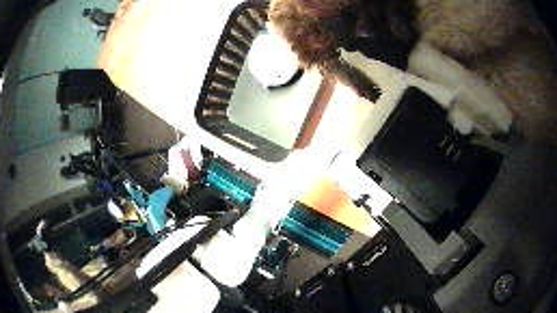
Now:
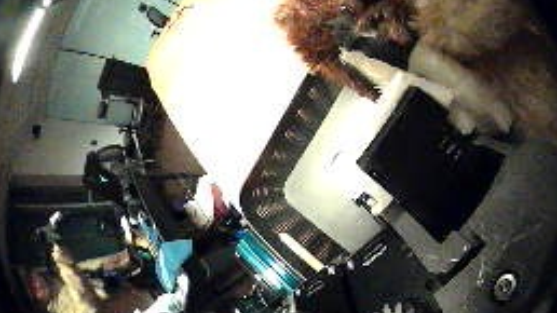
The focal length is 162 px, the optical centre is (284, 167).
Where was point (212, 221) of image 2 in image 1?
[188, 186]
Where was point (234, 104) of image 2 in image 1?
[185, 69]
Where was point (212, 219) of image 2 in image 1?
[187, 184]
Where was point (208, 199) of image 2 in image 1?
[180, 164]
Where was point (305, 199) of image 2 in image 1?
[241, 116]
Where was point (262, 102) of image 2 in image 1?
[204, 62]
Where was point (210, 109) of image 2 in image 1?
[167, 78]
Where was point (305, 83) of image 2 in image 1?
[221, 39]
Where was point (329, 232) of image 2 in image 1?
[261, 133]
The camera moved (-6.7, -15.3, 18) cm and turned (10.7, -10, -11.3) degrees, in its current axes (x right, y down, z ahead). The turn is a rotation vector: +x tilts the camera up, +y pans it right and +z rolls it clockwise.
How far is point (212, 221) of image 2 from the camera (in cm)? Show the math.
In image 1: (188, 186)
Lens distortion: too large to triangulate
Depth ≈ 110.0 cm
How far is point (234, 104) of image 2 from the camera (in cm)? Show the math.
In image 1: (185, 69)
Lens distortion: too large to triangulate
Depth ≈ 47.7 cm
